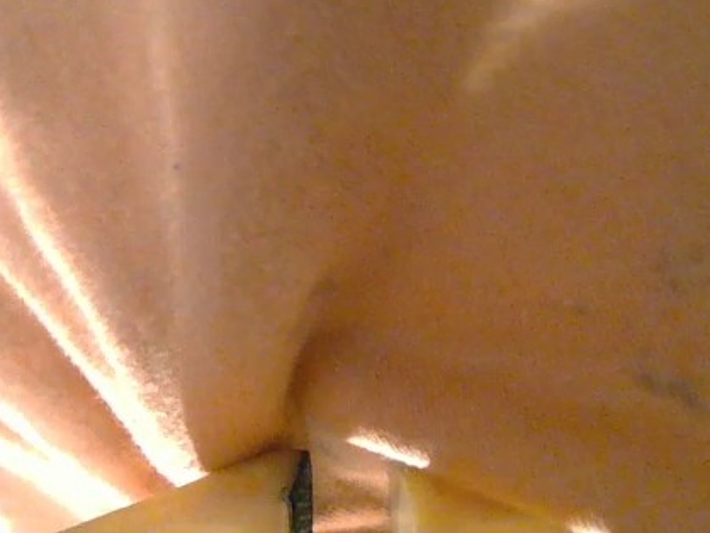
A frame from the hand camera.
The surface at (461, 474) lies at a distance from the surface at (430, 157) of about 38 mm.
Seen from the camera, the surface at (343, 416) lies at a depth of 85 mm.
The distance between the camera and the surface at (216, 416) comes out to 95 mm.
Along the camera's viewing axis, the surface at (236, 330) is 86 mm out.
Relative to the camera, the surface at (430, 157) sits at a depth of 67 mm.
